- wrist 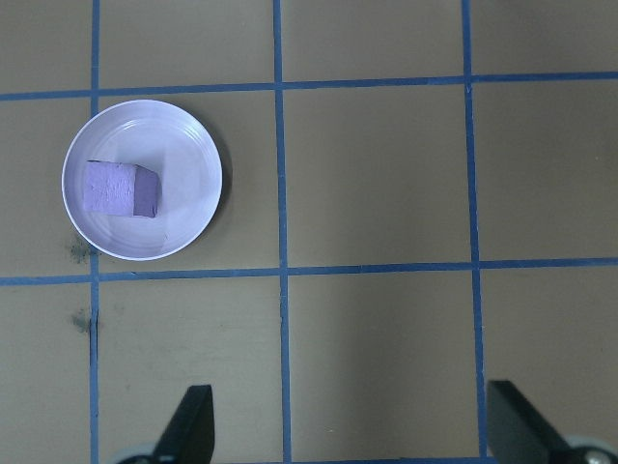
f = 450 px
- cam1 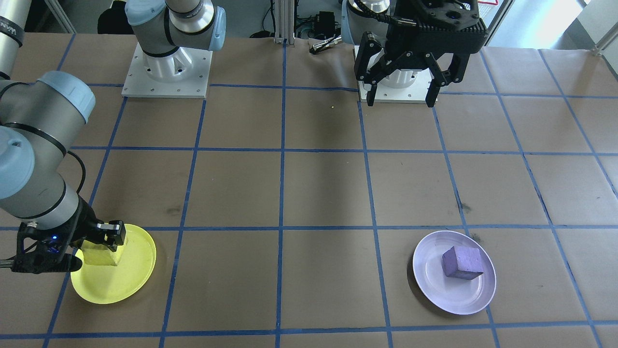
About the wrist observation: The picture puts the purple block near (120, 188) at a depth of 50.6 cm.
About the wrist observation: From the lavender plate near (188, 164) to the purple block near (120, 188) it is 9.4 cm.
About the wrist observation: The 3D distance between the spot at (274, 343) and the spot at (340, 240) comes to 15.2 cm.
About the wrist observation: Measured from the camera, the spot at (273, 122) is 57.5 cm away.
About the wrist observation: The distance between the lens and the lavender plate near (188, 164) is 57.0 cm.
